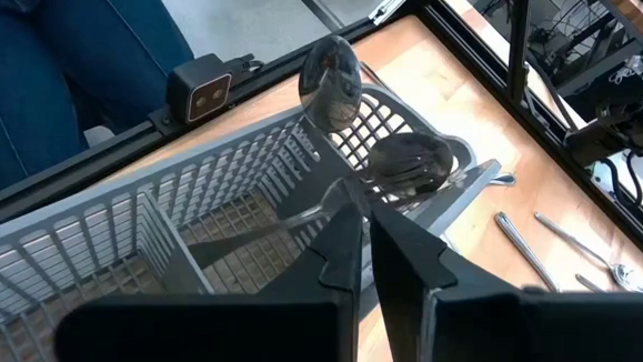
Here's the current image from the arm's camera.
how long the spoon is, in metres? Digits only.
0.056

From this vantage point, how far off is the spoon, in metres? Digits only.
0.196

